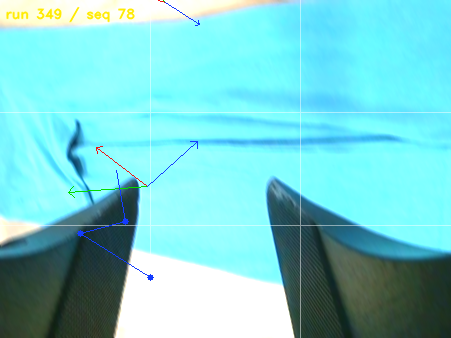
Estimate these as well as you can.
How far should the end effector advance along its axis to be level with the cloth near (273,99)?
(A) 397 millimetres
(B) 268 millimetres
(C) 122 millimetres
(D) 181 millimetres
C
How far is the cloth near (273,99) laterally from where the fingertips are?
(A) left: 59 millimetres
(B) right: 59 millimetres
B
